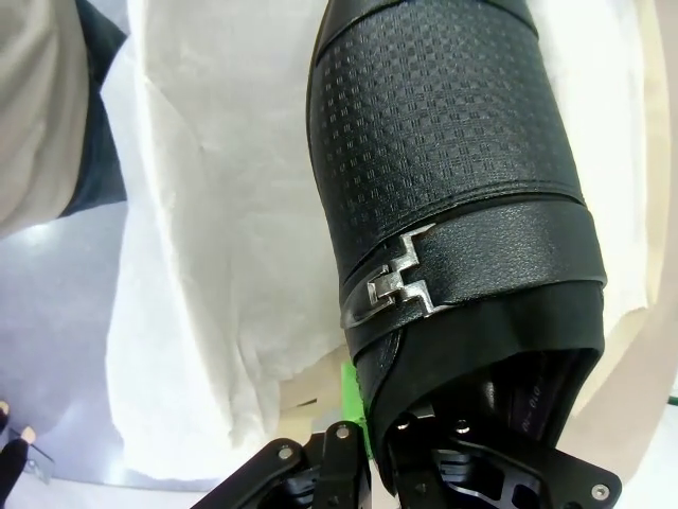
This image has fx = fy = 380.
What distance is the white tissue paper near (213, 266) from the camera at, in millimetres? ~241 millimetres
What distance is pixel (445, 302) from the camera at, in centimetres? ~8.8 centimetres
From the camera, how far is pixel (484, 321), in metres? ~0.086 metres
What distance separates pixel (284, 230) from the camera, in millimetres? ~296 millimetres
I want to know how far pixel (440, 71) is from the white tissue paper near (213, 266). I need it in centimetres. ~19.3 centimetres
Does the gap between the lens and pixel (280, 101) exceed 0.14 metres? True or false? True
